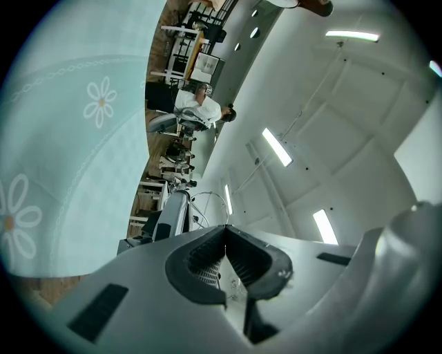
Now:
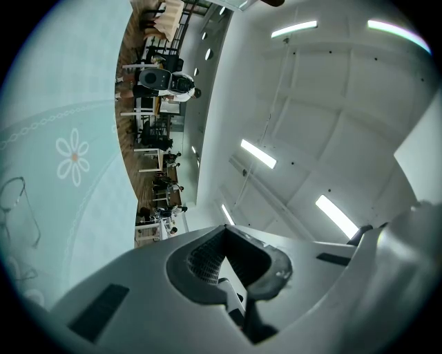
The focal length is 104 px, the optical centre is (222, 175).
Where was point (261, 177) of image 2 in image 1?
[271, 171]
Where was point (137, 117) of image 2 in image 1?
[166, 79]
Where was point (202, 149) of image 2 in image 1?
[223, 126]
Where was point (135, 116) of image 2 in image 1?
[164, 77]
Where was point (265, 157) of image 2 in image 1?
[282, 153]
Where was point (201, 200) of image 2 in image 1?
[208, 174]
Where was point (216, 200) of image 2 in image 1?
[222, 179]
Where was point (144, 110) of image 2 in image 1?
[175, 73]
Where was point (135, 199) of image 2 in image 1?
[146, 154]
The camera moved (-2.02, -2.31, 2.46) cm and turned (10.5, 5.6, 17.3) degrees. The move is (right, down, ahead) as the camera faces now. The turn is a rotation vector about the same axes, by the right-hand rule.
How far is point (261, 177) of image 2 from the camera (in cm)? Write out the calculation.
In image 1: (271, 171)
Lens distortion: small
With the camera's turn undone = (271, 171) rotated by (-10.5, -5.6, -17.3) degrees = (259, 177)
Shift in x = 259 - 261 = -2 px, too small to triangulate
Depth ~ 329.5 cm
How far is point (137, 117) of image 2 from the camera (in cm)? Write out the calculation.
In image 1: (166, 79)
Lens distortion: too large to triangulate
Depth ~ 217.7 cm
